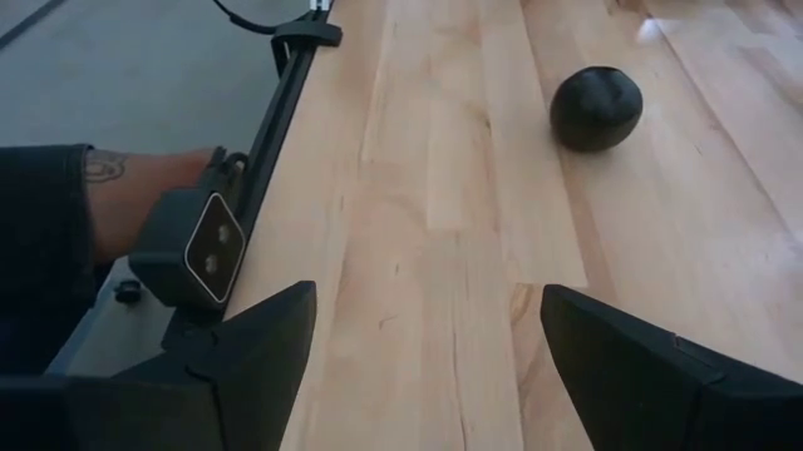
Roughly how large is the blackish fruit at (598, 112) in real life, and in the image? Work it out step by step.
Actual size ≈ 5.6 cm
Endpoints: (565, 80), (624, 138)
Size in the image = √((624 − 565)² + (138 − 80)²) = 83 px
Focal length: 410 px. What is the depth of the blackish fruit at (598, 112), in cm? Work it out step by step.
Distance from the camera = focal length × actual size / size in the image = 410 × 5.6 / 83 = 27.7 cm
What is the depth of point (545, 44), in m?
0.384
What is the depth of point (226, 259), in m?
0.204
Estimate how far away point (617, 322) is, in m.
0.079
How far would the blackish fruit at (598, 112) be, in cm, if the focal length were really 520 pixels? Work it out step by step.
Distance from the camera = focal length × actual size / size in the image = 520 × 5.6 / 83 = 35.1 cm
